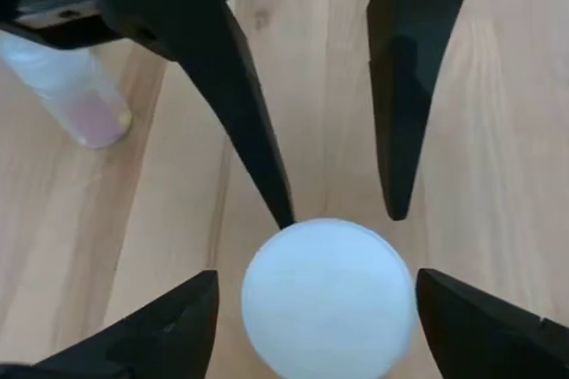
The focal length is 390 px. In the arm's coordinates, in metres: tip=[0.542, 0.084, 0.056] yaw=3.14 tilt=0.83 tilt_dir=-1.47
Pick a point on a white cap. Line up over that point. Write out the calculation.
White cap: pixel (329, 294)
Where the gripper would land: (316, 284)
Gap right in the picture ≈ 0.003 m
Gap up in the picture ≈ -0.006 m
Picture right, in the arm's axes = (cos(yaw), sin(yaw)) = (cos(3.14), sin(3.14)) = (-1.000, 0.002)
Picture up, in the arm's axes = (-sin(yaw), cos(yaw)) = (-0.002, -1.000)
Move = gap right · picture right + gap up · picture up = 0.003 · (-1.000, 0.002) + (-0.006) · (-0.002, -1.000) = (-0.003, 0.006) m
Goal = tip + move = (0.542, 0.084) + (-0.003, 0.006) = (0.539, 0.090) m
Length of the move = √((-0.003)² + 0.006²) = 0.007 m
Lined up before moving (within 0.02 m)? 0.007 < 0.02, so yes
